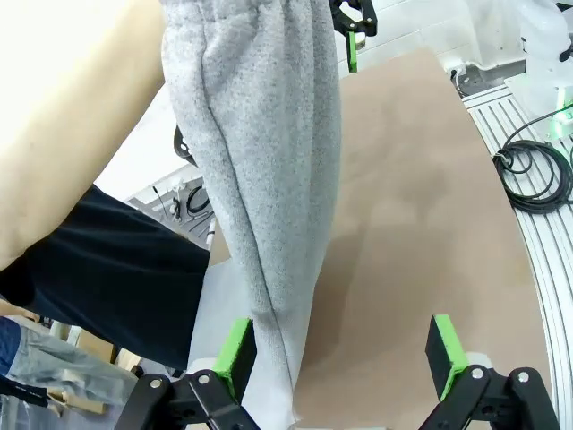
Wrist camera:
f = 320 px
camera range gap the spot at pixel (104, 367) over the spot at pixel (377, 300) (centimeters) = 117.7
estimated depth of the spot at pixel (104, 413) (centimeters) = 188.4
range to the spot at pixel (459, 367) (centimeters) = 8.5
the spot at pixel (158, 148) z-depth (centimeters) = 129.7
